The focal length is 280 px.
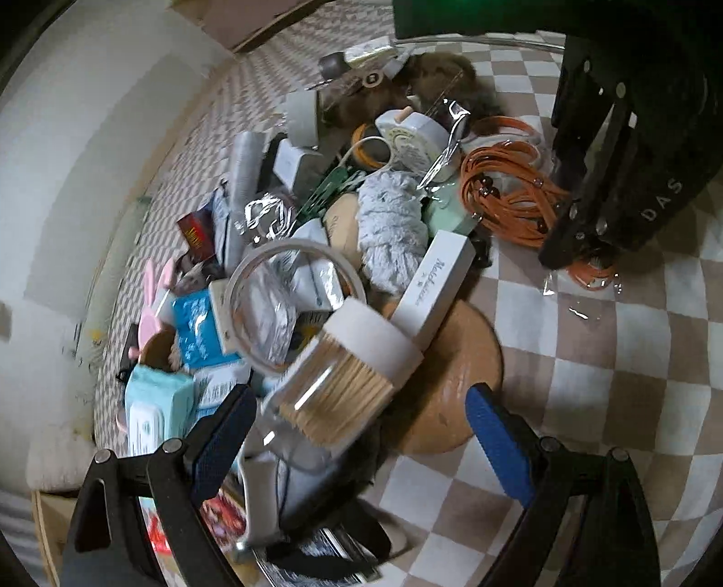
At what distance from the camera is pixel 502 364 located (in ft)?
0.418

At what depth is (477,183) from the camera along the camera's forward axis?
0.138 meters

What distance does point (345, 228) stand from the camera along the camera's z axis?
0.563ft

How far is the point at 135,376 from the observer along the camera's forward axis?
0.594 feet

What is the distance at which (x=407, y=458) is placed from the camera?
14.0cm

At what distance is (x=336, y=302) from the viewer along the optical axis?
160 mm

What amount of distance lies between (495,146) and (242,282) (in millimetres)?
192

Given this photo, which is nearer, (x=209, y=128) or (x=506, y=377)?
(x=506, y=377)

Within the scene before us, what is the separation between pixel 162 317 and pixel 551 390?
299mm

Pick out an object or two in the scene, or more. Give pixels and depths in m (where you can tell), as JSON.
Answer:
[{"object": "wipes pack", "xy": [151, 407], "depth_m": 0.160}, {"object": "long white box", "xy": [438, 280], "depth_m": 0.136}, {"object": "orange cords", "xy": [511, 198]}, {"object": "cork coaster", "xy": [452, 380], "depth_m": 0.136}]

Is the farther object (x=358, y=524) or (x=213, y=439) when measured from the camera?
(x=358, y=524)

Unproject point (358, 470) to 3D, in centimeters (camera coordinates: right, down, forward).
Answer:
(-0.1, 9.9, 13.4)

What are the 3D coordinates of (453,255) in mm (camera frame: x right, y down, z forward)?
(47, -20, 135)

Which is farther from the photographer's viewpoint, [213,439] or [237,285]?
[237,285]

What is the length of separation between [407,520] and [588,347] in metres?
0.141

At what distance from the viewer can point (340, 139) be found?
18.2cm

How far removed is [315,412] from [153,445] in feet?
0.501

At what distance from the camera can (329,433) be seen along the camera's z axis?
0.122m
